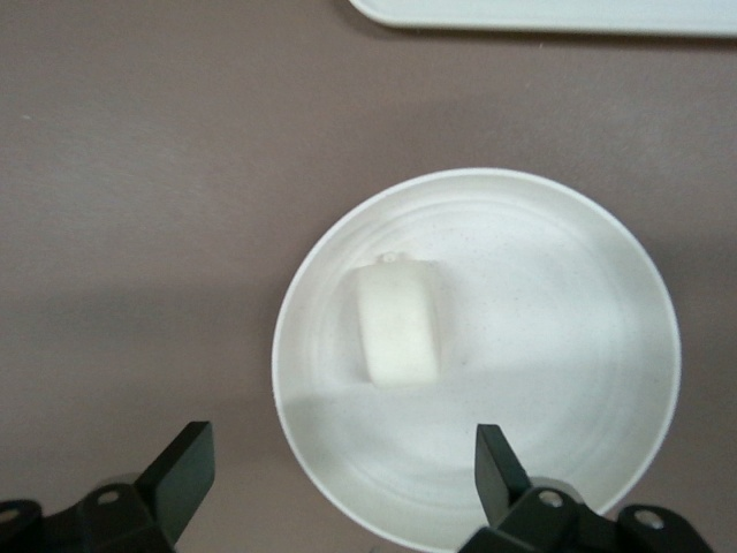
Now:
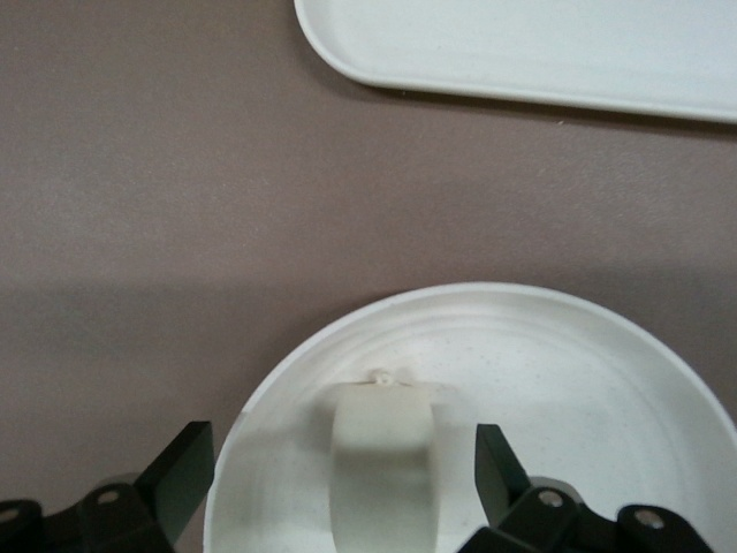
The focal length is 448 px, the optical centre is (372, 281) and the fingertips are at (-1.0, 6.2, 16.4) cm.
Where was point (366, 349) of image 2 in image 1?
[377, 237]
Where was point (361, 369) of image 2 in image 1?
[372, 255]
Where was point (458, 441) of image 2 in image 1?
[452, 301]
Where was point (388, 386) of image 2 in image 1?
[393, 263]
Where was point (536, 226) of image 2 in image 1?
[520, 129]
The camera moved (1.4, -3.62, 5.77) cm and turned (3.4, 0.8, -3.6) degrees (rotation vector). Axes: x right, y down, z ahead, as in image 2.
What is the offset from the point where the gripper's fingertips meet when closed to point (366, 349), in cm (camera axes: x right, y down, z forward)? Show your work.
In image 1: (377, 237)
Lens distortion: small
Corrected for the turn = (377, 237) rotated by (-3.4, -0.8, 3.6) degrees = (373, 264)
Disparity in y = 264 − 349 = -85 px
Pixels from centre = 264 − 281 = -17 px
Depth = (focal length × move down − pixels from centre × move ahead) ÷ disparity = (448 × (-3.62) − (-17) × 5.77) ÷ (-85) = (-1621.76 − (-98.09)) ÷ (-85) = -1523.67 ÷ (-85) = 17.9 cm
Right of the camera = (x − centre x) × depth ÷ focal length = (366 − 372) × 17.9 ÷ 448 = -0.2 cm
Down from the camera = (y − centre y) × depth ÷ focal length = (349 − 281) × 17.9 ÷ 448 = 2.7 cm
Offset = (right, down, depth) − fingertips = (-0.2, 2.7, 17.9) − (-1.0, 6.2, 16.4) = (0.8, -3.5, 1.5) cm
Would the fingertips close on that exact spot? no
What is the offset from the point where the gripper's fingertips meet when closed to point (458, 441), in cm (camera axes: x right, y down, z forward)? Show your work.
In image 1: (452, 301)
Lens distortion: small
Corrected for the turn = (452, 301) rotated by (-3.4, -0.8, 3.6) degrees = (444, 332)
Disparity in y = 332 − 441 = -109 px
Pixels from centre = 332 − 281 = 51 px
Depth = (focal length × move down − pixels from centre × move ahead) ÷ disparity = (448 × (-3.62) − 51 × 5.77) ÷ (-109) = (-1621.76 − 294.27) ÷ (-109) = -1916.03 ÷ (-109) = 17.6 cm
Right of the camera = (x − centre x) × depth ÷ focal length = (458 − 372) × 17.6 ÷ 448 = 3.4 cm
Down from the camera = (y − centre y) × depth ÷ focal length = (441 − 281) × 17.6 ÷ 448 = 6.3 cm
Offset = (right, down, depth) − fingertips = (3.4, 6.3, 17.6) − (-1.0, 6.2, 16.4) = (4.4, 0.1, 1.2) cm
Would the fingertips close on that exact spot? maybe
